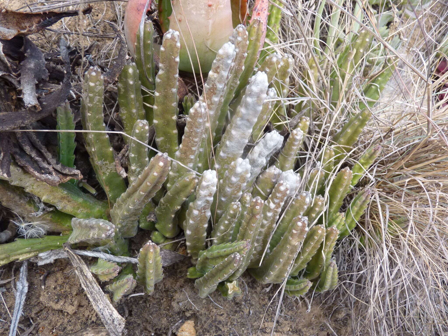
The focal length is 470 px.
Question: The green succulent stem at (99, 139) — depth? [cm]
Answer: approximately 40.3cm

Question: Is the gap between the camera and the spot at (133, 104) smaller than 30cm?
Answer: no

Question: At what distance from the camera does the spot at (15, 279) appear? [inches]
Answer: approximately 16.3in

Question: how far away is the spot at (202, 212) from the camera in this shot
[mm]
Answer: approximately 380mm

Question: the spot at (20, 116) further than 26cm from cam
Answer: yes

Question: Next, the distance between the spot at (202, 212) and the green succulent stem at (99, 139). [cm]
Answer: approximately 11.0cm

